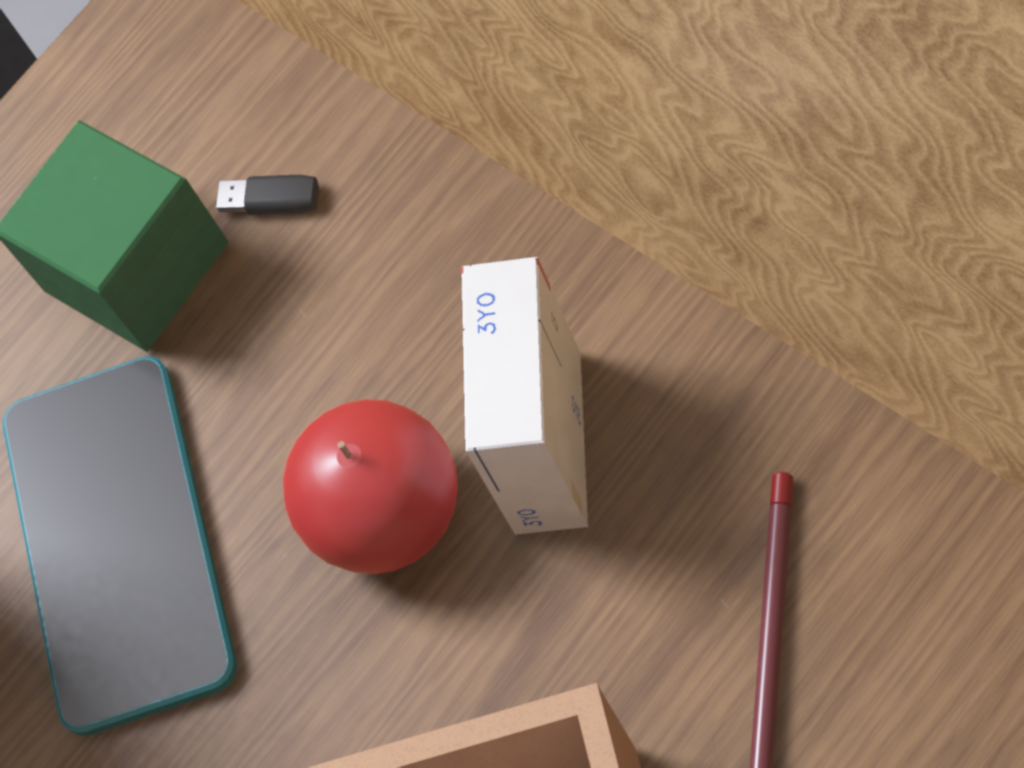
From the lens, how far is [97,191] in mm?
954

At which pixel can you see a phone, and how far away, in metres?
(117, 547), 0.943 metres

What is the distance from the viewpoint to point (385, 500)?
878 millimetres

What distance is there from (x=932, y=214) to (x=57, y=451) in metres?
0.384

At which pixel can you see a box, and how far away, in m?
(523, 396), 0.852 m

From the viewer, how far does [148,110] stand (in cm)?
103.2

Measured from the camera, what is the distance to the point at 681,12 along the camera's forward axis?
735mm

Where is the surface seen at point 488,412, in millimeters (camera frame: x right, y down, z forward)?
(-8, 10, 852)

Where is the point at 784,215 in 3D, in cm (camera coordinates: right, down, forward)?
(8.8, -5.5, 81.8)

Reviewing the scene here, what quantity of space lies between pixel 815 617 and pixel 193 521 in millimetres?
234

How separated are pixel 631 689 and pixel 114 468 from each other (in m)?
0.219

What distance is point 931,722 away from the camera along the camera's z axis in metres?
0.859

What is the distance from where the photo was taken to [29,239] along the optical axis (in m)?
0.952

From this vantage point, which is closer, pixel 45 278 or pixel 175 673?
pixel 175 673

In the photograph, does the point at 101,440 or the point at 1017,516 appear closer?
the point at 1017,516

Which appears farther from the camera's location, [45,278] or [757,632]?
[45,278]

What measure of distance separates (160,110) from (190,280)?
3.40 inches

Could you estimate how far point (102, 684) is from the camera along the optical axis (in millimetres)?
921

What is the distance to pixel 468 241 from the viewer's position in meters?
0.975
